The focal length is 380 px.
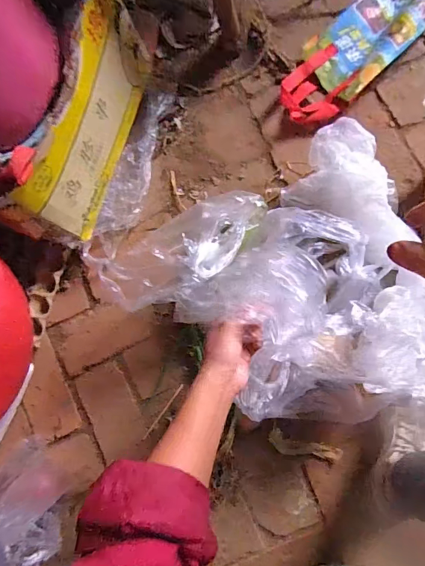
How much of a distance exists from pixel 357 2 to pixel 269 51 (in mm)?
190

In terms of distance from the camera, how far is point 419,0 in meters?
0.800

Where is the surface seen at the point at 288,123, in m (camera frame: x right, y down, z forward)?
(0.159, -0.323, 0.842)

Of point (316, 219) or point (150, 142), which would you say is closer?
point (316, 219)

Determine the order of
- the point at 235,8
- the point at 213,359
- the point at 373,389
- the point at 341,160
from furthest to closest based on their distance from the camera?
the point at 235,8
the point at 341,160
the point at 373,389
the point at 213,359

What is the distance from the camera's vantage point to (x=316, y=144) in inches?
28.03

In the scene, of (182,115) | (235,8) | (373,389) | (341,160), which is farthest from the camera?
(182,115)

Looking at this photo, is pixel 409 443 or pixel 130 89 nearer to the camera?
pixel 409 443

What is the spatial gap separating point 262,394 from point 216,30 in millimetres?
762

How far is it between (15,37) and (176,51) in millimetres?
422

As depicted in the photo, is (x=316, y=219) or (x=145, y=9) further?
(x=145, y=9)

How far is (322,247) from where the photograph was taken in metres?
0.700

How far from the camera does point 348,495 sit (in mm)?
677

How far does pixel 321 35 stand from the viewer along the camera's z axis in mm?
830

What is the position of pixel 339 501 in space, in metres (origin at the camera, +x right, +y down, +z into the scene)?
(0.244, 0.423, 0.677)

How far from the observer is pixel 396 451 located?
581 mm

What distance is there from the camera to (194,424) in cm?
41.2

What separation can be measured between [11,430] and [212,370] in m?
0.648

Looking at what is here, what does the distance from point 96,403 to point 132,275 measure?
0.350 meters

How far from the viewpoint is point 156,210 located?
87.1 cm

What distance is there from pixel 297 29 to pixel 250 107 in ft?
0.579

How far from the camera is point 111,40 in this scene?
72.5cm

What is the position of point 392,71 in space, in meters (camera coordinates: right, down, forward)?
(0.365, -0.417, 0.821)
